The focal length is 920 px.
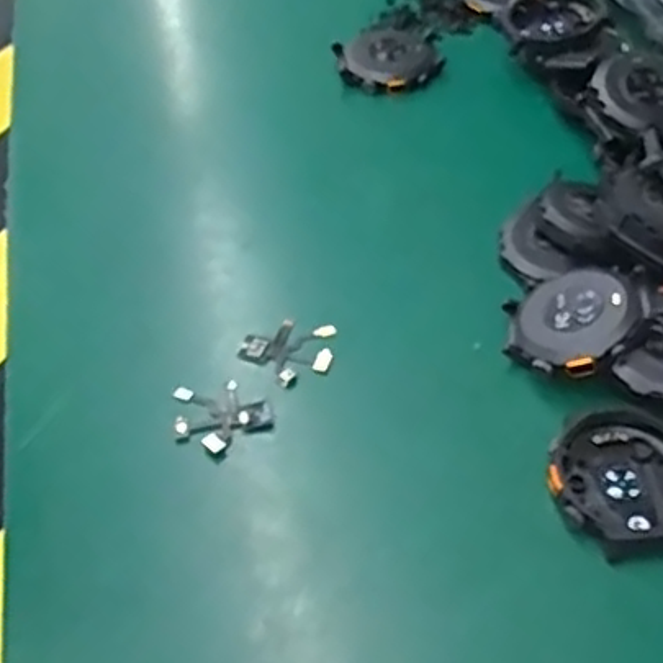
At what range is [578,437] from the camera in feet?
1.076

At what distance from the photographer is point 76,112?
50.9 cm

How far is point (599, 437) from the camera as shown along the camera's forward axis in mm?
328

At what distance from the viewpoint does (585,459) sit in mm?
325

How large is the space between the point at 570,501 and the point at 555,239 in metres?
0.122

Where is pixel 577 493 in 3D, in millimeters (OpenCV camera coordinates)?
(82, 54, 311)

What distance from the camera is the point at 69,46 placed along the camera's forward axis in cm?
54.0

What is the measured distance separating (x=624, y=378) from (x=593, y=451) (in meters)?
0.029

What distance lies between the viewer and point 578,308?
1.134ft

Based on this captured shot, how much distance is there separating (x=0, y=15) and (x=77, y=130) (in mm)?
107

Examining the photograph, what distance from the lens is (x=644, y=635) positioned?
285mm

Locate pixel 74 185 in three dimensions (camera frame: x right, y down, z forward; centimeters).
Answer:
(-13.4, -7.6, 48.0)

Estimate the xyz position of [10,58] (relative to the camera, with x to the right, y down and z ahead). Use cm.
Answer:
(-18.0, -15.4, 51.4)

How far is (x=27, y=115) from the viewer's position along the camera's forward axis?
48.1 centimetres

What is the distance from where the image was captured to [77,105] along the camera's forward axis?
51.3 cm
